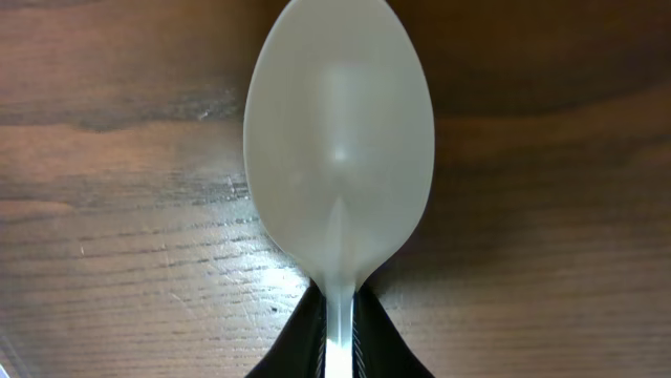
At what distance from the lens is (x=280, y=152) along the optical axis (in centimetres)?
7.8

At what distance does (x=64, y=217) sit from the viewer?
90mm

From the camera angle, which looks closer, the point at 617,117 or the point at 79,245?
the point at 617,117

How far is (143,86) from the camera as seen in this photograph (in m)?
0.073

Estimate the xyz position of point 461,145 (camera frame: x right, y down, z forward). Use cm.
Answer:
(2.8, -0.9, 7.5)

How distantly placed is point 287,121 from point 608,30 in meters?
0.065

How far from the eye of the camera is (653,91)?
0.222 feet

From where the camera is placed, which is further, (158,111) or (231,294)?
(231,294)

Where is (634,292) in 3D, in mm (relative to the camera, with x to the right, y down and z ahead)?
(80, 28, 89)

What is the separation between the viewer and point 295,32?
0.220 ft

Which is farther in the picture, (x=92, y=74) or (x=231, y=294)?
(x=231, y=294)

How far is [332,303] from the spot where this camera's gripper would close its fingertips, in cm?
0.3

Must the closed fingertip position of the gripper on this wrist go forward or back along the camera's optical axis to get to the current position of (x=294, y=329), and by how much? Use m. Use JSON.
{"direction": "back", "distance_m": 0.028}

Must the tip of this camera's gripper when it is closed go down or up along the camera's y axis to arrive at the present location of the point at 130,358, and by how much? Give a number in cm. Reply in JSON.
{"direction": "down", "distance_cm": 2.2}

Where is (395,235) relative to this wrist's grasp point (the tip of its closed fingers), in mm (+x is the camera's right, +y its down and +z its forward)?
(16, -23, -10)

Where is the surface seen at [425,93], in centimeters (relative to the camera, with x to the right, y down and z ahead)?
(1.9, -1.9, 7.0)

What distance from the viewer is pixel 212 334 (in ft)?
0.346

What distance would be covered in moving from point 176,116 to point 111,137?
0.69 inches

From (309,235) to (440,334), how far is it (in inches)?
1.98

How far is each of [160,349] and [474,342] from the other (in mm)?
99

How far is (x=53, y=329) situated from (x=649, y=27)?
173 mm

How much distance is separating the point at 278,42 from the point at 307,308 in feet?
0.188

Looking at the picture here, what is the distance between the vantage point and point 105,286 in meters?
0.099

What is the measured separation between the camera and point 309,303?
0.079 meters

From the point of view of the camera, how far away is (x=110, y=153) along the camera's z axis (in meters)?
0.081
